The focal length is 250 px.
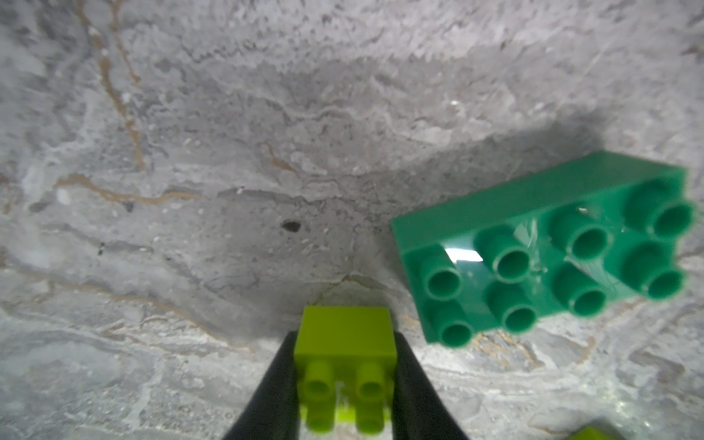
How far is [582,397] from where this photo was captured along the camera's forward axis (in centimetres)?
10.6

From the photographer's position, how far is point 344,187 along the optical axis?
0.249 feet

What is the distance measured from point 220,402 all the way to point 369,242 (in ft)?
0.343

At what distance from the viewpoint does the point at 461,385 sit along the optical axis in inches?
4.17

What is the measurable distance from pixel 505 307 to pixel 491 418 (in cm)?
8.7

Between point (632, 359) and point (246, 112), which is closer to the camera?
point (246, 112)

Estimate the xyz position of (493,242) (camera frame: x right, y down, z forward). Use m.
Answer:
(0.034, 0.007, 0.058)

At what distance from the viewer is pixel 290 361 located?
7.8 cm

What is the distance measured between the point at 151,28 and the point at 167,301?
8.5 centimetres

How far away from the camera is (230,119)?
0.070 m

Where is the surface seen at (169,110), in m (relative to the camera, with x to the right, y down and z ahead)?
(-0.050, -0.026, 0.069)

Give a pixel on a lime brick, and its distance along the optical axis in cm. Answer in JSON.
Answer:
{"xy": [343, 329], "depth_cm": 8.3}

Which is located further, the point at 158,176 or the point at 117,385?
the point at 117,385

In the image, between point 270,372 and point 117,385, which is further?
point 117,385

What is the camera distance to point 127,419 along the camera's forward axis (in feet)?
0.399

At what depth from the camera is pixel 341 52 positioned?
0.063 metres

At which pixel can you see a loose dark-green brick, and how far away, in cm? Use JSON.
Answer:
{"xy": [545, 248], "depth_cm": 6.1}

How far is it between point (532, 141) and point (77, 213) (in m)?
0.144

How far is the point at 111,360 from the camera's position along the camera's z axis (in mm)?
107
